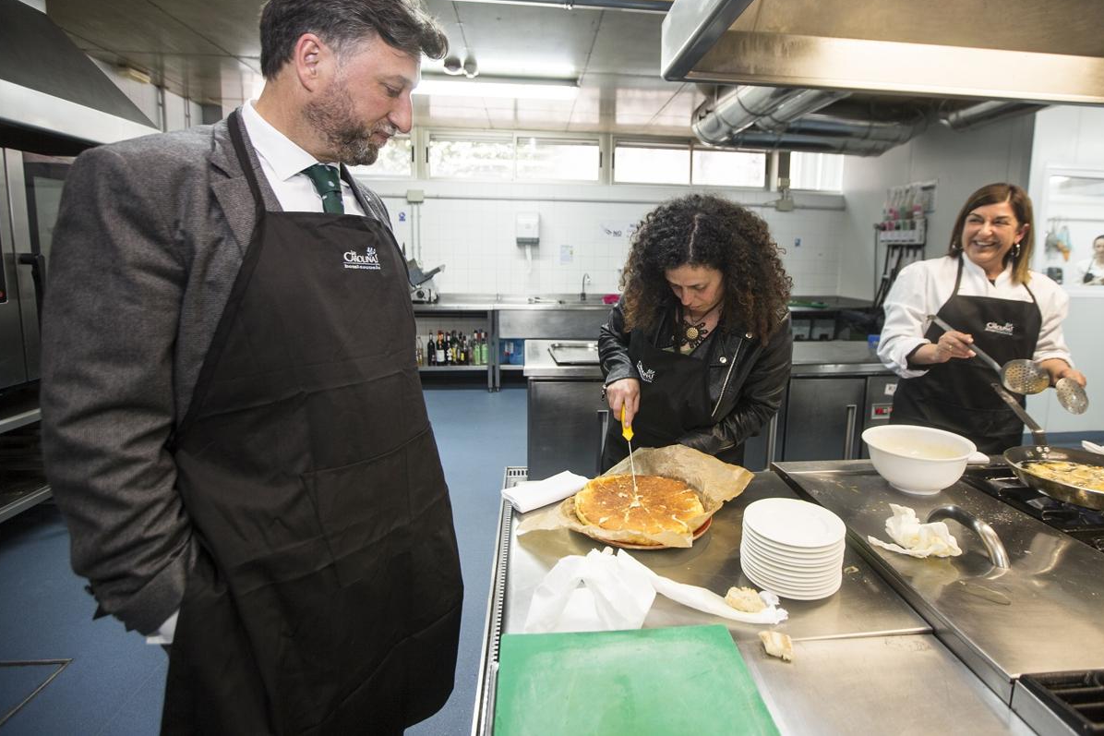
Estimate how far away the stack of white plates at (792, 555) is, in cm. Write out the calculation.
Edges: (739, 549), (845, 549)
True size ≈ 18.2 cm
Apparent size = 845 − 739 = 106 px
Focal length ≈ 550 px
Depth = focal length × true size / apparent size = 550 × 18.2 / 106 = 94.4 cm
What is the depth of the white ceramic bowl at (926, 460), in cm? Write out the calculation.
Edges: (861, 437), (975, 454)
True size ≈ 26.9 cm
Apparent size = √((975 − 861)² + (454 − 437)²) = 115 px
Depth = focal length × true size / apparent size = 550 × 26.9 / 115 = 128.7 cm
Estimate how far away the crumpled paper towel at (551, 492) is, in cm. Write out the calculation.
Edges: (508, 503), (584, 476)
True size ≈ 18.6 cm
Apparent size = √((584 − 508)² + (503 − 476)²) = 81 px
Depth = focal length × true size / apparent size = 550 × 18.6 / 81 = 126.3 cm
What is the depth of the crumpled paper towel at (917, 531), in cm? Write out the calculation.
Edges: (885, 525), (961, 551)
True size ≈ 15.5 cm
Apparent size = √((961 − 885)² + (551 − 525)²) = 80 px
Depth = focal length × true size / apparent size = 550 × 15.5 / 80 = 106.6 cm
